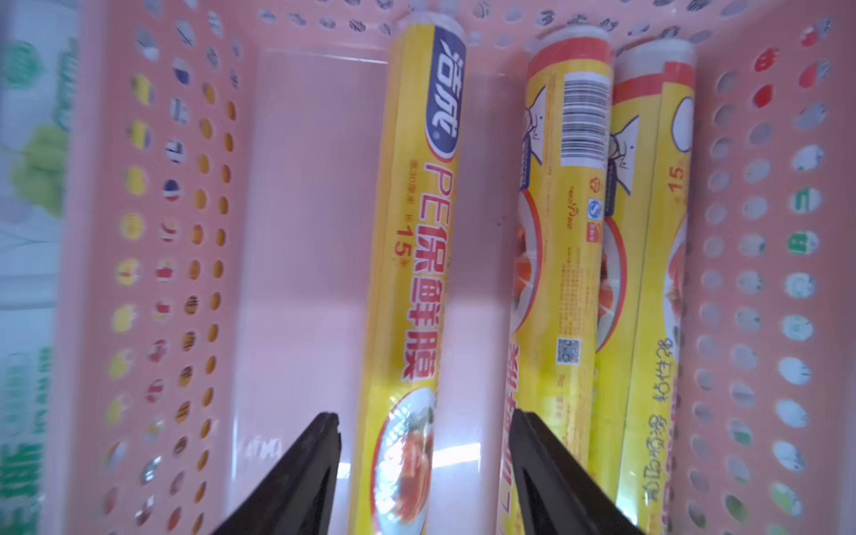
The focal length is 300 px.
The pink basket seen at (x=277, y=73) left or right of gripper?
(1) right (2) left
=> (2)
Tell me if the yellow plastic wrap roll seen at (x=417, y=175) is up or down from the pink basket seen at (x=277, y=73) in this photo.
(1) up (2) down
=> (2)
Select right or left: where is the pink basket seen at (x=277, y=73) relative to the yellow plastic wrap roll in the photo?
(1) left (2) right
=> (1)
